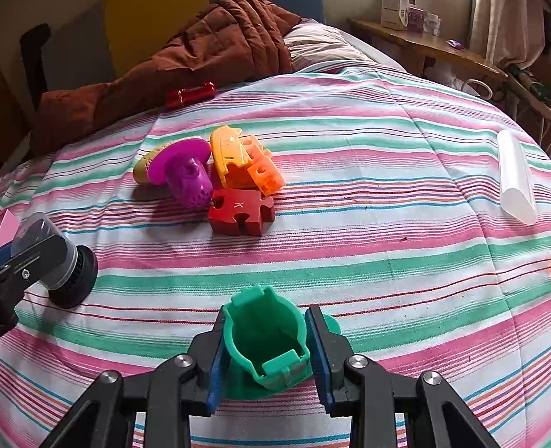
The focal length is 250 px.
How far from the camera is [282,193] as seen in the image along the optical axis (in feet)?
0.65

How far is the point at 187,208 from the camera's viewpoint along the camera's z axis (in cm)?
19.6

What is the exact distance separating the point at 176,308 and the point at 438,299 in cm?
16.6

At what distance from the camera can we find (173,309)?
0.464 ft

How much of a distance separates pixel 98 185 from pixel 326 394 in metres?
0.29

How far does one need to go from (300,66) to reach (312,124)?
0.706 ft

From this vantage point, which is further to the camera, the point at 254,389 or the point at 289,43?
the point at 289,43

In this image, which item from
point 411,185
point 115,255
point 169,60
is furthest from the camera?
point 169,60

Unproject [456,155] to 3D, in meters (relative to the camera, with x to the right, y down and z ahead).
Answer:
(0.197, -0.079, 0.219)

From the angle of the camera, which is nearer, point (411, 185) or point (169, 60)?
point (411, 185)

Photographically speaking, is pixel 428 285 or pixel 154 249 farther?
pixel 154 249

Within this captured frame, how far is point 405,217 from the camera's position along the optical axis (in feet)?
0.57

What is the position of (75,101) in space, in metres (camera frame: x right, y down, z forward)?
(-0.320, -0.210, 0.280)

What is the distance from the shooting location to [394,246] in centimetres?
16.0

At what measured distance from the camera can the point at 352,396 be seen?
0.197 ft

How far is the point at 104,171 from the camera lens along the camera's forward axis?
0.795 ft

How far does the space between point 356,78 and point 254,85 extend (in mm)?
158

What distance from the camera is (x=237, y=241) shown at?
0.567 feet

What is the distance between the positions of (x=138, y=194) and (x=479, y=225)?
0.30m

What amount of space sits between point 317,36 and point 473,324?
0.57 metres

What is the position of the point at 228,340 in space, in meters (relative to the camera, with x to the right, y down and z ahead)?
(-0.017, 0.042, 0.083)

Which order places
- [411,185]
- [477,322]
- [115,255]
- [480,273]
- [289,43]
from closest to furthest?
[477,322], [480,273], [115,255], [411,185], [289,43]

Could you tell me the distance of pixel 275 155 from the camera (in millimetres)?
227
